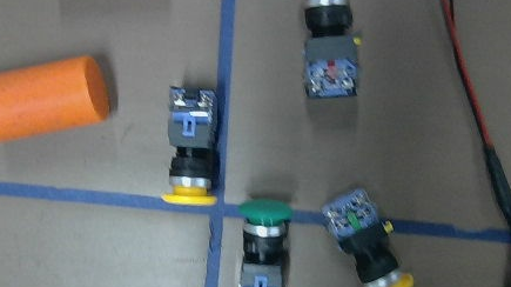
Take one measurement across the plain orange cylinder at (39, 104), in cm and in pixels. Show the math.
Real size ≈ 4.4 cm
Endpoints: (32, 67), (45, 132)
Size in pixels = √((45 − 32)² + (132 − 67)²) = 66 px
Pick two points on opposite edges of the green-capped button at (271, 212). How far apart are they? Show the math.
Real size ≈ 3.6 cm
Endpoints: (240, 212), (291, 212)
Size in pixels = 291 − 240 = 51 px
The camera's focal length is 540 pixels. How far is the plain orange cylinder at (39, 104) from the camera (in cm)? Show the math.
Depth = focal length × real size ÷ size in pixels = 540 × 4.4 ÷ 66 = 36.0 cm
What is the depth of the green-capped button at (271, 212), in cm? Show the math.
Depth = focal length × real size ÷ size in pixels = 540 × 3.6 ÷ 51 = 38.1 cm
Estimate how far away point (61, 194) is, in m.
0.41
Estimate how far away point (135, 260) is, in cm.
41.5
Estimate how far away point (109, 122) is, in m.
0.41
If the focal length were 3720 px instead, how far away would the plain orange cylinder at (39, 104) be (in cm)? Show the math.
Depth = focal length × real size ÷ size in pixels = 3720 × 4.4 ÷ 66 = 248.0 cm
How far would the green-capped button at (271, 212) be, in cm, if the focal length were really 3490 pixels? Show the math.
Depth = focal length × real size ÷ size in pixels = 3490 × 3.6 ÷ 51 = 246.4 cm
